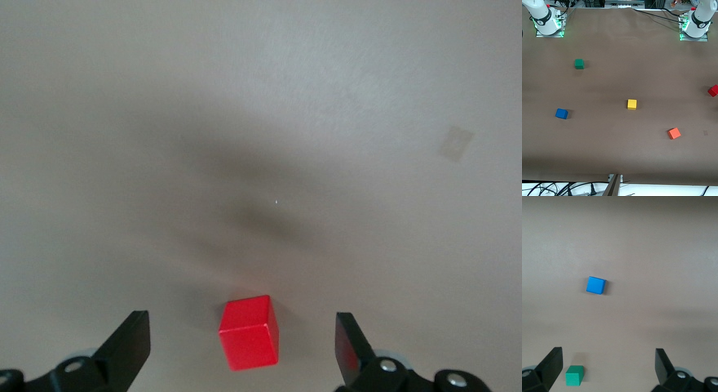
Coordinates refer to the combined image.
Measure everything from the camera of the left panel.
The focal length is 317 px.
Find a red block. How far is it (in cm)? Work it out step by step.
Pixel: (249, 331)
Edges: (242, 299), (255, 368)
Span in the image = √((255 − 242)² + (368 − 299)²) = 70 px
Physical span ≈ 6.4 cm
Depth = focal length × physical span / span in the image = 317 × 6.4 / 70 = 29.0 cm
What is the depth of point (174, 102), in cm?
26.8
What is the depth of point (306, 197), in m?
0.290
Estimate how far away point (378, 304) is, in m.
0.323
